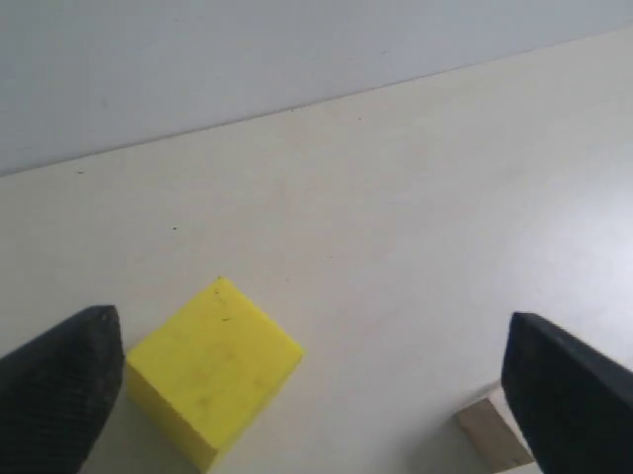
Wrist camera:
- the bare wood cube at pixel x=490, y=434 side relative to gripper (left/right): Right.
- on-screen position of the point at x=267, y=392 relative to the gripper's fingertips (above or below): Below.
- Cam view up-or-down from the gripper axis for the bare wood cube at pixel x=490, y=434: Down.
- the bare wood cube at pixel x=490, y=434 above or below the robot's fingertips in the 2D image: Below.
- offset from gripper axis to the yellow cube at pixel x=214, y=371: Left by 0.047 m; down by 0.070 m.
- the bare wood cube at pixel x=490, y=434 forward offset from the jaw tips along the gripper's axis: 0.118 m.
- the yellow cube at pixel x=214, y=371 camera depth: 0.218 m.
